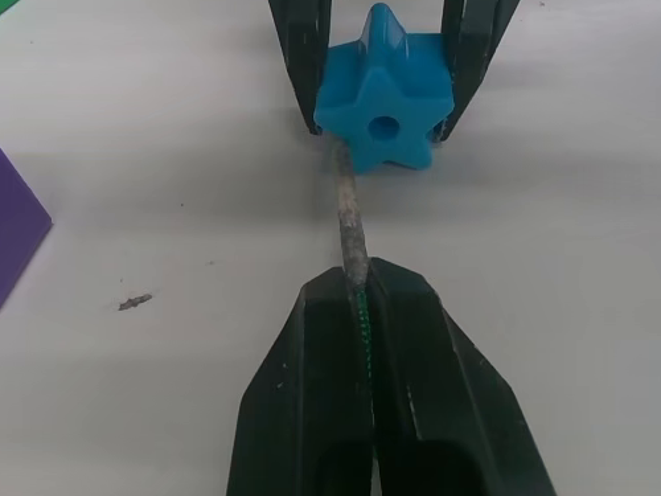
### What's the depth of the spot at pixel (142, 330) in this frame? Report lengths in mm.
111 millimeters

### Guess how far the spot at pixel (216, 259) is from the lens. Report lengths in mm.
121 millimeters

### Report the point-to-point distance between the spot at pixel (142, 330) and the spot at pixel (216, 259). Report lengths in mm.
23 millimeters

### Quick one: the spot at pixel (172, 233) or the spot at pixel (69, 490), which is farther out from the camera?
The spot at pixel (172, 233)

### Give the depth of the spot at pixel (398, 410) relative to the camera. Report lengths in mm.
64 millimeters

### At what distance from the camera does the spot at pixel (350, 232) appear? Report lengths in mm.
106 millimeters

### Estimate the distance from the camera to the spot at pixel (510, 340). Report lengths in mm.
104 millimeters

